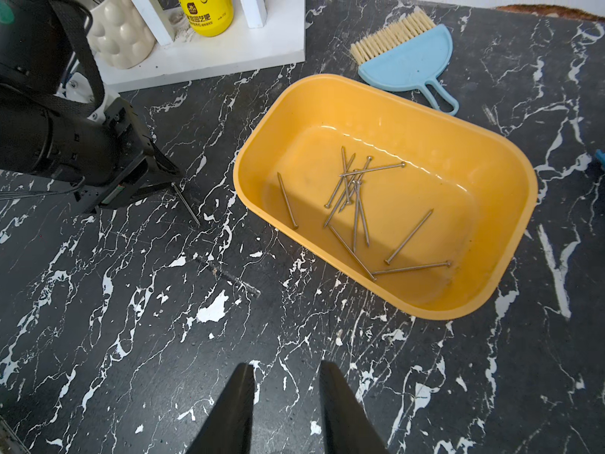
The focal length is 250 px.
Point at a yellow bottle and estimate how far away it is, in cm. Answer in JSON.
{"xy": [208, 14], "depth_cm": 37.5}
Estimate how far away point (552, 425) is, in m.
0.20
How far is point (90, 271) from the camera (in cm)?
33.7
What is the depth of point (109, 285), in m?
0.33
